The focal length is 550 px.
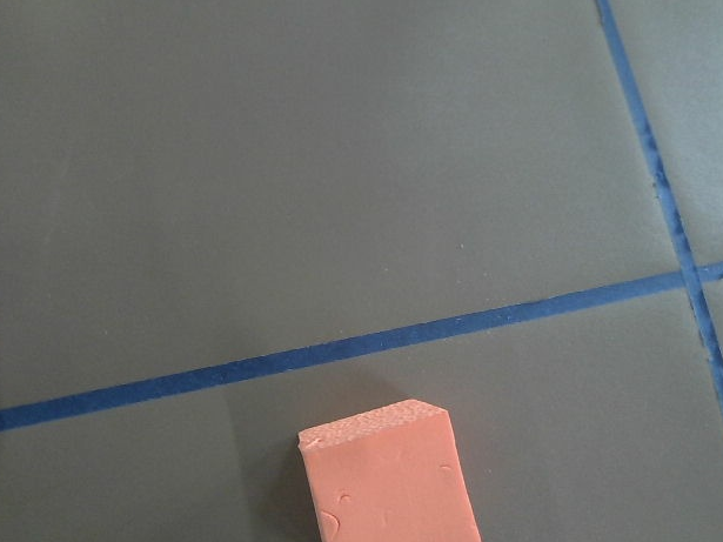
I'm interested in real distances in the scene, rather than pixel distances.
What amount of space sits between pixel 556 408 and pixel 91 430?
232 millimetres

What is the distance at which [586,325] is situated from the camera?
0.980 ft

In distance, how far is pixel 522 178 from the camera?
307 millimetres

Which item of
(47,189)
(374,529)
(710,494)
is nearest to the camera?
(374,529)

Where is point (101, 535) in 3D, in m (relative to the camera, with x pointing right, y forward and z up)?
(-0.119, 0.248, -0.121)

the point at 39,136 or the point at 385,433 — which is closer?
the point at 385,433

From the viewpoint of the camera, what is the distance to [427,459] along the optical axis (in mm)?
217

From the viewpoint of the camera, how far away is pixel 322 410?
27.1 cm

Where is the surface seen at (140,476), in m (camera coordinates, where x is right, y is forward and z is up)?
(-0.103, 0.254, -0.096)

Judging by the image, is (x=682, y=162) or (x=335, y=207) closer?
(x=335, y=207)

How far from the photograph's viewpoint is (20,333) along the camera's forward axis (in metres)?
0.257

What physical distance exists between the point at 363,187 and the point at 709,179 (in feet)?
0.683

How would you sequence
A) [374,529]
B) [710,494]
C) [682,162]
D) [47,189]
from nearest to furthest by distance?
1. [374,529]
2. [47,189]
3. [710,494]
4. [682,162]

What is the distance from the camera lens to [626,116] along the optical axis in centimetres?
32.2

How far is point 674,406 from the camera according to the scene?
0.298m

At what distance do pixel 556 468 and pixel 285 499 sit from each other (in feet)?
0.459

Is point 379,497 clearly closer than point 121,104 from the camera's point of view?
Yes

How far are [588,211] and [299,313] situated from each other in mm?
172

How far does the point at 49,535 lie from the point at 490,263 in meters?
0.250

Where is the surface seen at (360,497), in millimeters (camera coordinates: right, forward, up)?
(0, 210, -88)

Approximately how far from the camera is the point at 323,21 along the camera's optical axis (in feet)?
0.998

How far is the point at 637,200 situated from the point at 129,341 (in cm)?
28.6

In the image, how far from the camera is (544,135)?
1.026 ft
